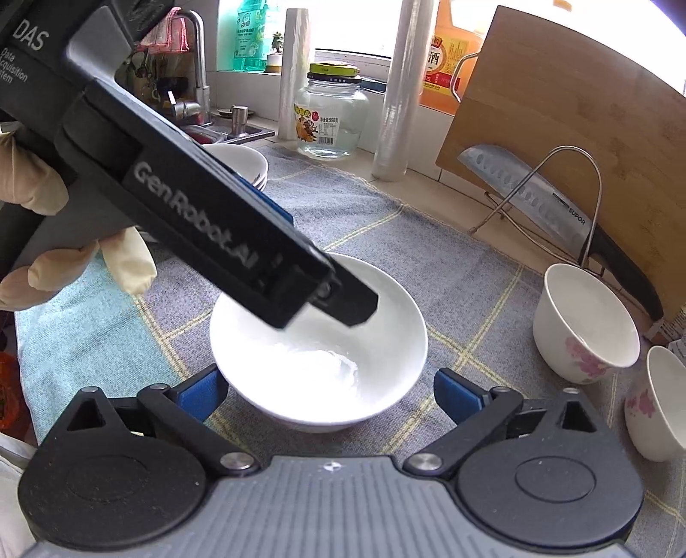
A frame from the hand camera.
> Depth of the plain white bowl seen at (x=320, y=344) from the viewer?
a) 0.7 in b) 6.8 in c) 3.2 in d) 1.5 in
b
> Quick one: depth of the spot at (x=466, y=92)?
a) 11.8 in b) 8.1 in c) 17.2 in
a
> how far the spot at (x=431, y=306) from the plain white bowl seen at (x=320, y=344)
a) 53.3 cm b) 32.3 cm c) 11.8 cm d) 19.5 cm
c
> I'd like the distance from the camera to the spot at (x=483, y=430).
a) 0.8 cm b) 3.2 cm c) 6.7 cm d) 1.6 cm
c
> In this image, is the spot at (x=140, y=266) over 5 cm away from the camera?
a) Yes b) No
a
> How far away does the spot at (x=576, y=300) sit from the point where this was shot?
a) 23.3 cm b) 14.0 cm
a
